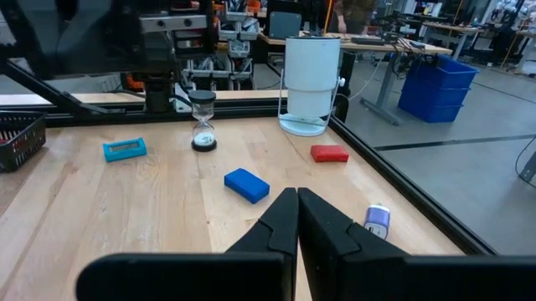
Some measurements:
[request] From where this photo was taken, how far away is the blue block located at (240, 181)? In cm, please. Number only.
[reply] 39.8
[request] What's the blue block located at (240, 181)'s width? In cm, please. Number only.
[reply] 3.6
